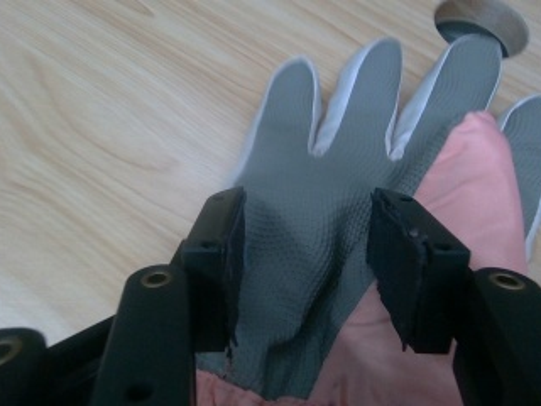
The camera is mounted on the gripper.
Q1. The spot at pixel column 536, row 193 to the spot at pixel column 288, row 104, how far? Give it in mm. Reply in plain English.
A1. About 87 millimetres.

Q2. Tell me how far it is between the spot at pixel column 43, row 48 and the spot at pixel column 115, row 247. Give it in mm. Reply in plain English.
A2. Around 115 millimetres, point to point.

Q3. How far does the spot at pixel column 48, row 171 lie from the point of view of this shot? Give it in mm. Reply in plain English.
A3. 151 millimetres, roughly.

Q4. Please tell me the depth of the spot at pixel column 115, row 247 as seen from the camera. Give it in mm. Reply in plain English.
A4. Its depth is about 138 millimetres.

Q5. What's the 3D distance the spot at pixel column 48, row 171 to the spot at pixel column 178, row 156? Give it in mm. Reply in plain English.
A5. They're about 53 millimetres apart.

